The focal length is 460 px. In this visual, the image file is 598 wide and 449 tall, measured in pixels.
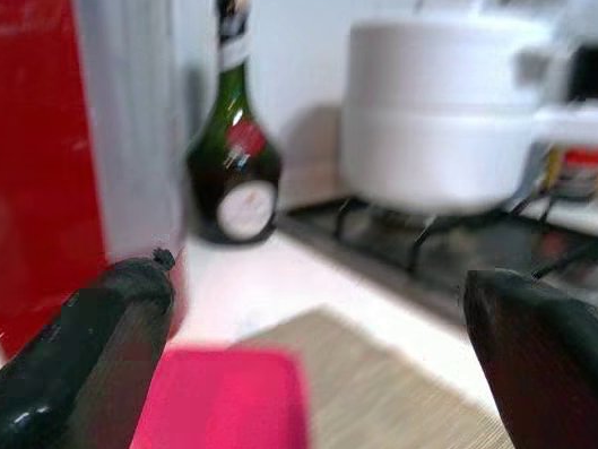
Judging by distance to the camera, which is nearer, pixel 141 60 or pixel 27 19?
pixel 27 19

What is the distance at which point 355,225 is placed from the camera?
0.50 meters

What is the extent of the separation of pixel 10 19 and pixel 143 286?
0.614ft

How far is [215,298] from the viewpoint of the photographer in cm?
37.2

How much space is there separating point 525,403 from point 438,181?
36.4 cm

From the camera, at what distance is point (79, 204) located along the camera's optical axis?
244 millimetres

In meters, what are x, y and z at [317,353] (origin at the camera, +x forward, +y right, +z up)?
(0.300, 0.012, -0.084)

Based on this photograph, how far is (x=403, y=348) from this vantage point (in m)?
0.31

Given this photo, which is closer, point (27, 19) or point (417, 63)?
point (27, 19)

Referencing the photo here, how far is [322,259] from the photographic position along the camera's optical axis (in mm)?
448

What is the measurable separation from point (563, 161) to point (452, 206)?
11.68 inches

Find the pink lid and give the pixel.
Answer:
[217, 426]

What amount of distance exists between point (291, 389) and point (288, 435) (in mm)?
21

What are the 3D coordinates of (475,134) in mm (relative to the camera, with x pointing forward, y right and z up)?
(412, 155, 79)

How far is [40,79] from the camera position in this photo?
0.703 feet

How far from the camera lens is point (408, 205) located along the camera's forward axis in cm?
44.5

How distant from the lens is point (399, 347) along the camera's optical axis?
0.31 metres

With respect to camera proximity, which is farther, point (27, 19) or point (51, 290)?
point (51, 290)
